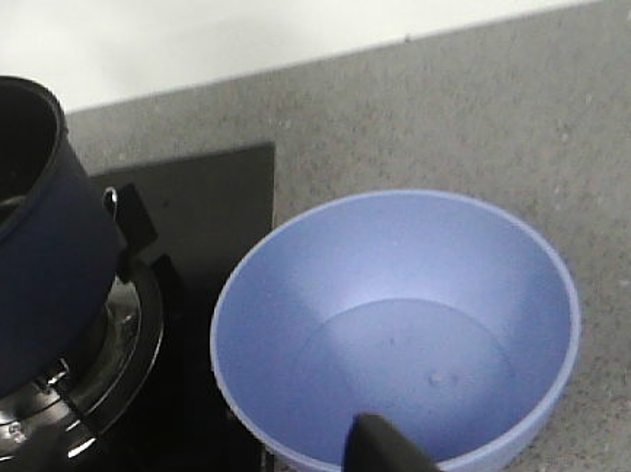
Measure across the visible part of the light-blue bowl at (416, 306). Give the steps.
Physical size ≈ 14.5 cm
Edges: (211, 342), (579, 334)
Apparent size = √((579 − 211)² + (342 − 334)²) = 368 px
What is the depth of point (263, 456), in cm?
35.2
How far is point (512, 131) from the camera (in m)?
0.450
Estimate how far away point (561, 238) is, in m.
0.386
